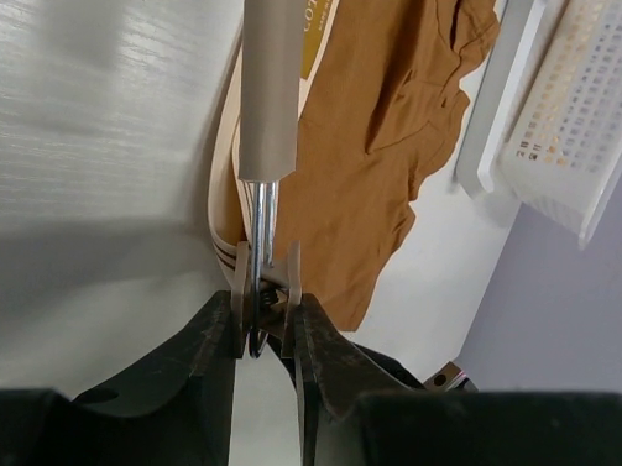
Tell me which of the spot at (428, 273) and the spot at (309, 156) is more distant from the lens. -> spot at (428, 273)
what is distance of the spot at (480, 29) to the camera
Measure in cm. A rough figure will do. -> 34
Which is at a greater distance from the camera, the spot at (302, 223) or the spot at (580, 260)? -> spot at (580, 260)
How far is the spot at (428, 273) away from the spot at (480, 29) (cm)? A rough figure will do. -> 23
